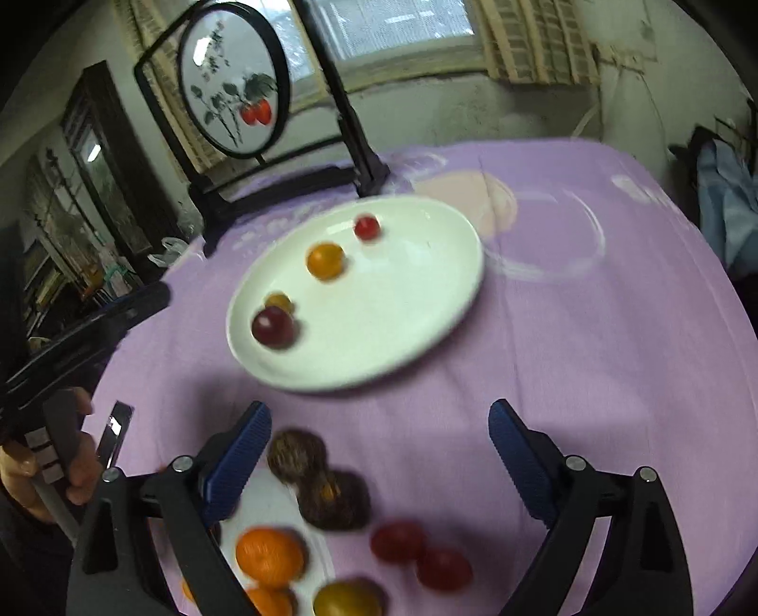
width of the orange-yellow tomato near [325, 259] in cm?
Answer: 3.8
What is the true 3D distance from the small orange near [269, 555] to the cherry tomato near [398, 542] in cm?
Answer: 7.9
